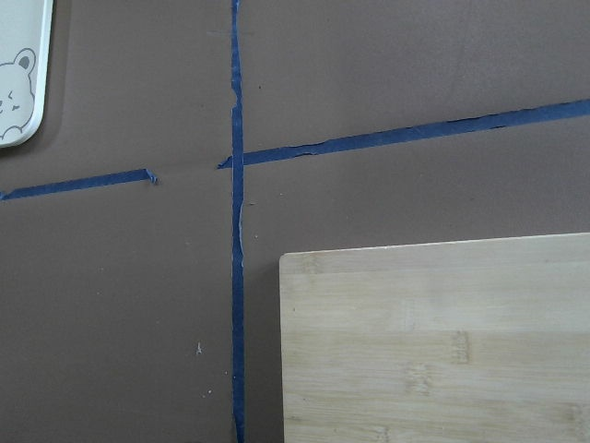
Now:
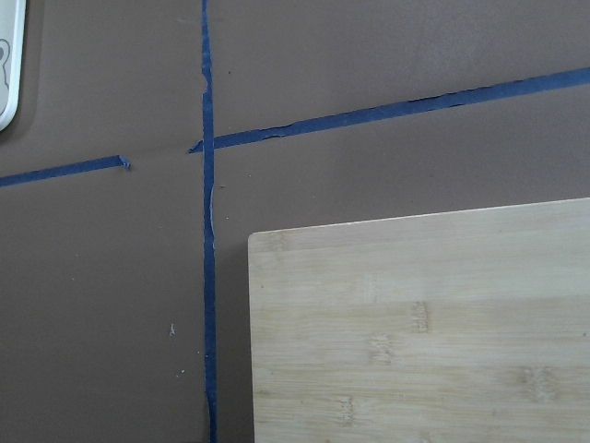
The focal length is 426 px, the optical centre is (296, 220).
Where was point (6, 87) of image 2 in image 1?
[32, 96]
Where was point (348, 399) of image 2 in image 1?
[383, 429]
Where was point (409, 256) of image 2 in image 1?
[449, 283]
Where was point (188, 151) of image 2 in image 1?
[217, 167]
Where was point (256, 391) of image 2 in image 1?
[287, 417]
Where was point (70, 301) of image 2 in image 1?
[95, 316]
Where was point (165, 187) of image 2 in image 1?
[193, 203]
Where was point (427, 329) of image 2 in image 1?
[468, 361]
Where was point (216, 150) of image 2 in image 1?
[245, 167]
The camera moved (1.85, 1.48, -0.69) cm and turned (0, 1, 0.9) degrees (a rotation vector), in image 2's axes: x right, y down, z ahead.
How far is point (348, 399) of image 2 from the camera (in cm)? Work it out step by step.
Same point in image 1: (383, 429)
Lens distortion: small
With the camera's turn undone = (383, 429) rotated by (0, -1, -0.9) degrees = (379, 427)
Disparity in x = 379 - 348 = 31 px
Pixels from centre = 379 - 296 = 83 px
Depth = (focal length * move right - pixels from centre * move ahead) / disparity = (426 * 1.85 - 83 * (-0.69)) / 31 = (788.1 - (-57.27)) / 31 = 845.37 / 31 = 27.3 cm
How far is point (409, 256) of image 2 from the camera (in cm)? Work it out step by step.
Same point in image 1: (449, 283)
Lens distortion: small
With the camera's turn undone = (449, 283) rotated by (0, -1, -0.9) degrees = (442, 280)
Disparity in x = 442 - 409 = 33 px
Pixels from centre = 442 - 296 = 146 px
Depth = (focal length * move right - pixels from centre * move ahead) / disparity = (426 * 1.85 - 146 * (-0.69)) / 33 = (788.1 - (-100.74)) / 33 = 888.84 / 33 = 26.9 cm
